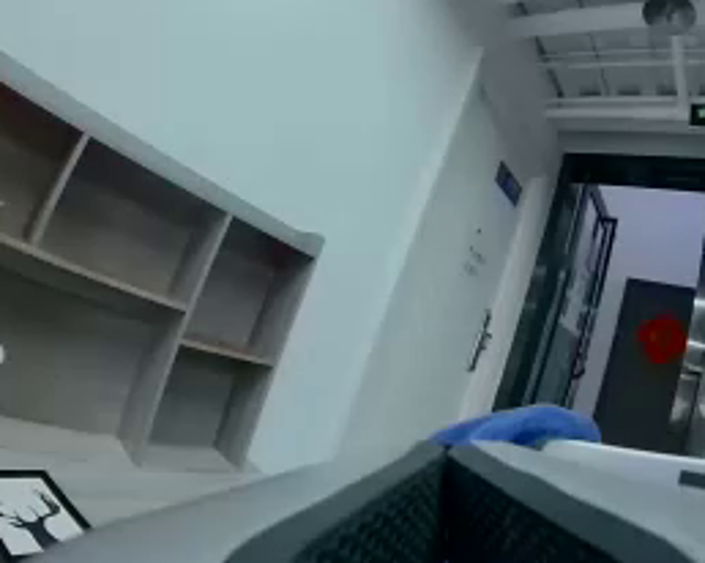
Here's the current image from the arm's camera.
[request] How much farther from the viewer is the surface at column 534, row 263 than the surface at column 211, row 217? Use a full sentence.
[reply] How much farther the surface at column 534, row 263 is than the surface at column 211, row 217 from the camera: 1.4m.
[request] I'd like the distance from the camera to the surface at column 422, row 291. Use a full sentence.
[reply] The surface at column 422, row 291 appears at a camera distance of 1.6m.
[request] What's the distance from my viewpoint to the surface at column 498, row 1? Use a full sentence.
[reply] The z-distance from the camera to the surface at column 498, row 1 is 1.6m.
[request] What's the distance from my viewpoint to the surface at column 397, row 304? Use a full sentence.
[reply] In this image, the depth of the surface at column 397, row 304 is roughly 1.5m.
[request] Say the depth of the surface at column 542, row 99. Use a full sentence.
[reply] The camera is separated from the surface at column 542, row 99 by 2.0m.
